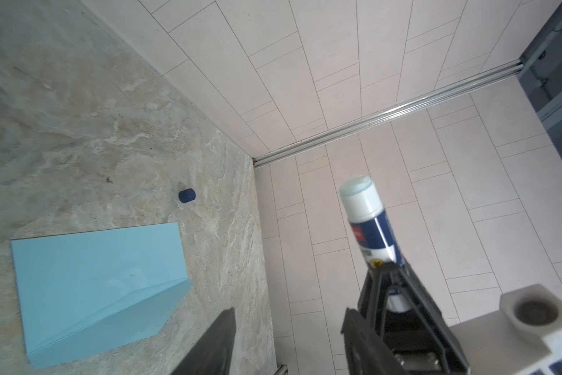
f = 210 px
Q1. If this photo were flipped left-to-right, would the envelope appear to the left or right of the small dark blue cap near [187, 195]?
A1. Right.

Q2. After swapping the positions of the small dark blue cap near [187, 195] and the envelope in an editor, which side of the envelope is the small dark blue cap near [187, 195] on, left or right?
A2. Left.

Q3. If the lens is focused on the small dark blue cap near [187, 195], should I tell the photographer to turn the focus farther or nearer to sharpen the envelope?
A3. Nearer.

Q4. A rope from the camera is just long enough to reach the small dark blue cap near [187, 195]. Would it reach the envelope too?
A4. Yes.

